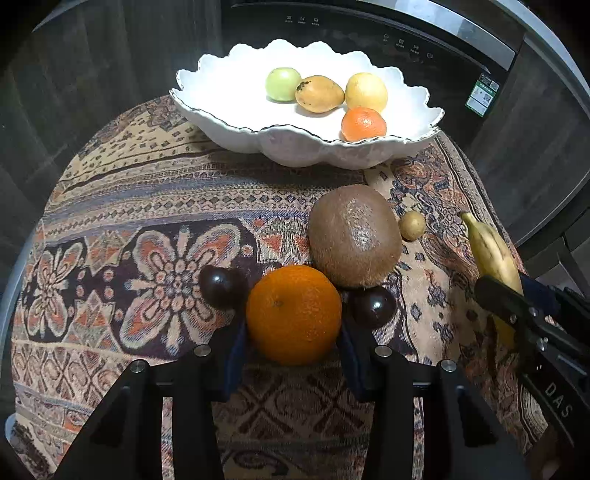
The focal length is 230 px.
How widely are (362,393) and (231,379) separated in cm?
4.7

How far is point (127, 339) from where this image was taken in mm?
114

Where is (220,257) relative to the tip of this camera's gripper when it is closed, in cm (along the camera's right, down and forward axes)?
(-4.8, -3.0, 1.9)

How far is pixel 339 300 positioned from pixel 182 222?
0.129 metres

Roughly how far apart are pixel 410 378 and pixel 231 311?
0.107 metres

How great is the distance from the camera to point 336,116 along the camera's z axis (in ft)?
0.753

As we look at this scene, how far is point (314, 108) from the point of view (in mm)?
211

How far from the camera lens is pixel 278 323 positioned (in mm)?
92

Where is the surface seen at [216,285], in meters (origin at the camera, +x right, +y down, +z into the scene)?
(-0.041, 0.019, 0.119)

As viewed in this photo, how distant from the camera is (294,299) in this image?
0.309 feet

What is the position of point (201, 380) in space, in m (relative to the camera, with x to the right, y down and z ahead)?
(-0.030, 0.043, 0.063)

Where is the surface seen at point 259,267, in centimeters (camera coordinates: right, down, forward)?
(-2.1, 1.1, 14.9)

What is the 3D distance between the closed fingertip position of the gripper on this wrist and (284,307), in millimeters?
39

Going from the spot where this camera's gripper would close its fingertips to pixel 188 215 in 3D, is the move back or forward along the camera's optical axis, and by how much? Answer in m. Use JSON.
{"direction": "forward", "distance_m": 0.032}

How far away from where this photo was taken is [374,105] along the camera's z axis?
20.8 cm

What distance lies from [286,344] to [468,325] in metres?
0.149

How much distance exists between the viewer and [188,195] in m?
0.174

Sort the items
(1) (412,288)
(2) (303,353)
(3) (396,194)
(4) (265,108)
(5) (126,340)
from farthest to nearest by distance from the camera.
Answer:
(4) (265,108) → (3) (396,194) → (1) (412,288) → (5) (126,340) → (2) (303,353)

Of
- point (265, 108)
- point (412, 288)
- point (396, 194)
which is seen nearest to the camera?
point (412, 288)

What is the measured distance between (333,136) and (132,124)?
0.280 metres

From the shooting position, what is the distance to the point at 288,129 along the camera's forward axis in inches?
4.41

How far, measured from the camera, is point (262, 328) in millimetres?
94

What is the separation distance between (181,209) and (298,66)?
0.890 feet

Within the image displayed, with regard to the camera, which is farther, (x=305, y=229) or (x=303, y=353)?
(x=305, y=229)

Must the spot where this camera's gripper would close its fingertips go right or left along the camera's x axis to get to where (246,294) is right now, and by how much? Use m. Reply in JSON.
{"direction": "left", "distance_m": 0.027}

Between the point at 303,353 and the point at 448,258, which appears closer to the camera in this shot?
the point at 303,353

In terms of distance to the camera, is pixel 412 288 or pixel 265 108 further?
pixel 265 108
